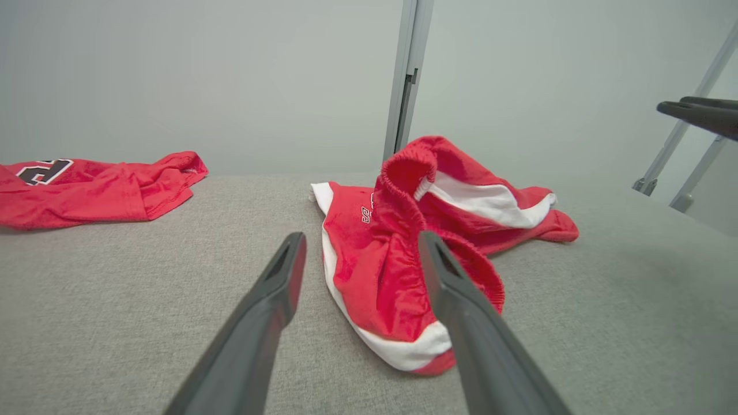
[request] What depth does the camera see the upright post at (406,81) at?
[A] 68 cm [B] 106 cm
[reply] [A] 68 cm
[request] Which of these two is further from the camera: the point at (294,251), the point at (563,78)?
[A] the point at (563,78) [B] the point at (294,251)
[reply] [A] the point at (563,78)
[request] From where this photo was taken, how far away is the point at (161,38)?
[A] 75 cm [B] 52 cm [C] 36 cm
[reply] [B] 52 cm
